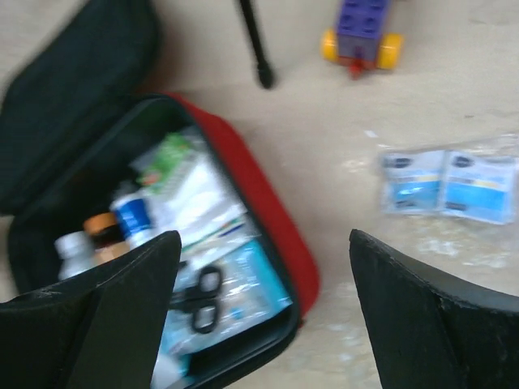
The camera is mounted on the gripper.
Is the gap between the fingertips and the pale blue packet at pixel (x=478, y=188) smaller than 34 cm? Answer: Yes
What forward distance along the gripper's pointing direction separates the fingertips from the orange cap at pixel (x=100, y=222)? Answer: Roughly 11.2 cm
Is the white bottle at pixel (x=75, y=247) left or right of the gripper, and by how much? Answer: 20.5 cm to the left
Find the left/right offset of the orange cap at pixel (x=100, y=222) relative to the tips of the gripper. Answer: 17.3 cm to the left
How far does the hand need to go straight ahead to be even with the white bottle at pixel (x=75, y=247)? Answer: Roughly 9.6 cm
